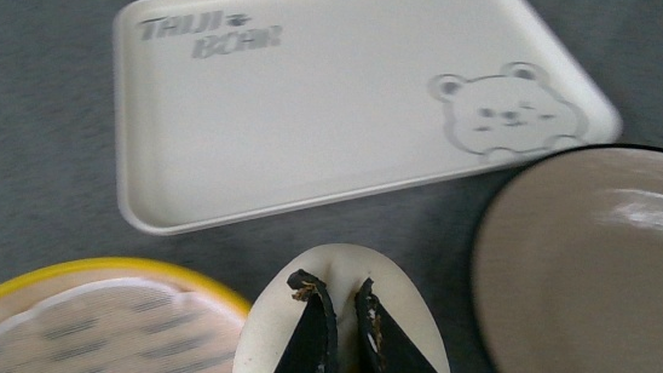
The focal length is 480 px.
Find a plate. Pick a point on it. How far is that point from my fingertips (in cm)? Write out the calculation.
Where the fingertips would meet: pixel (335, 309), depth ~ 10.2 cm
Plate: pixel (287, 93), depth ~ 40.0 cm
Forward = object depth - fingertip depth = 40.0 - 10.2 = 29.8 cm
Right of the fingertips ~ -1.4 cm
Down from the fingertips ~ -11.5 cm
Total distance = sqrt(forward**2 + right**2 + down**2) = sqrt(29.8**2 + (-1.4)**2 + (-11.5)**2) = 32.0 cm
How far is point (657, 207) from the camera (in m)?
0.30
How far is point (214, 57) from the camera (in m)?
0.43
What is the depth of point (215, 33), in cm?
44.9
